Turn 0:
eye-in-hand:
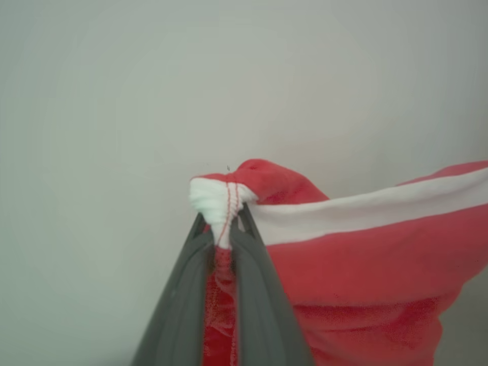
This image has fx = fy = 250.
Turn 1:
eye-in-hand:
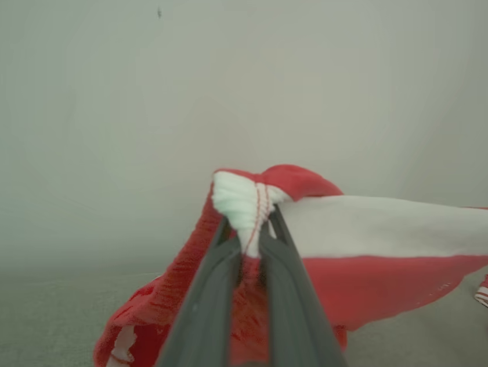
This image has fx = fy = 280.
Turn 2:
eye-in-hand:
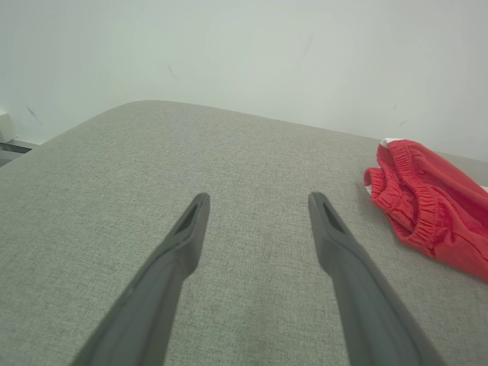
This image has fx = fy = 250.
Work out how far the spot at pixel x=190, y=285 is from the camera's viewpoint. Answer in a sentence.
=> Looking through the camera, the spot at pixel x=190, y=285 is about 0.179 m away.
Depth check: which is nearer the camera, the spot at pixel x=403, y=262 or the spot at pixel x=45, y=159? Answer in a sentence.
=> Of the spot at pixel x=403, y=262 and the spot at pixel x=45, y=159, nearest the camera position is the spot at pixel x=403, y=262.
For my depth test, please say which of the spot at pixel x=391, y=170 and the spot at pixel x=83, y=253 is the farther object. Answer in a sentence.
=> In this photo, of the spot at pixel x=391, y=170 and the spot at pixel x=83, y=253, the more distant one is the spot at pixel x=391, y=170.
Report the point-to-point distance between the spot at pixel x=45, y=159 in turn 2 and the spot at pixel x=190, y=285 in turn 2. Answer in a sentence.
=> distance from the spot at pixel x=45, y=159 in turn 2 to the spot at pixel x=190, y=285 in turn 2 is roughly 0.253 m
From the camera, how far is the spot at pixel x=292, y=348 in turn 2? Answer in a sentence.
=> From the lens, the spot at pixel x=292, y=348 in turn 2 is about 0.153 m away.
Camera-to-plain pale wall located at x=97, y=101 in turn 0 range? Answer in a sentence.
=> As far as I can tell, the plain pale wall located at x=97, y=101 in turn 0 is 0.272 m from the camera.
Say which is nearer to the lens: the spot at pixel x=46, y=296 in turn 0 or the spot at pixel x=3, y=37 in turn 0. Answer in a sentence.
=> Looking at the spot at pixel x=46, y=296 in turn 0 and the spot at pixel x=3, y=37 in turn 0, what sits nearer the lens is the spot at pixel x=3, y=37 in turn 0.
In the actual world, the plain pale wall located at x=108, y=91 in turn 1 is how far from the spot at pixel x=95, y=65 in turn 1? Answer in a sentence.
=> The estimated distance from the spot at pixel x=95, y=65 in turn 1 to the plain pale wall located at x=108, y=91 in turn 1 is 0.028 m.
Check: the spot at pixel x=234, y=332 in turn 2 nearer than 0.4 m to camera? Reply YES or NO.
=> YES
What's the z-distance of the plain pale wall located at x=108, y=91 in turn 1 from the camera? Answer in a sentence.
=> Relative to the camera, the plain pale wall located at x=108, y=91 in turn 1 sits at a depth of 0.311 m.
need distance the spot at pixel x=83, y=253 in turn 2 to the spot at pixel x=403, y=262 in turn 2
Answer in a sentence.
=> The real-world distance between the spot at pixel x=83, y=253 in turn 2 and the spot at pixel x=403, y=262 in turn 2 is approximately 0.271 m.
